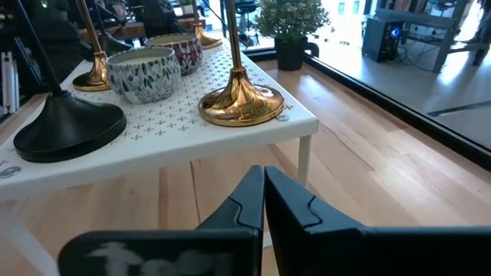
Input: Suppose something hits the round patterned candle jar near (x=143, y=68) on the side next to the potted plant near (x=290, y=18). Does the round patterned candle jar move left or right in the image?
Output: Left
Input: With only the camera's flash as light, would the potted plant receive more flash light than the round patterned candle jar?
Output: No
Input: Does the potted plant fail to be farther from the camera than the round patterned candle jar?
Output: No
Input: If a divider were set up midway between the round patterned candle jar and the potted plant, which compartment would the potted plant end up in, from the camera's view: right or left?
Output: Right
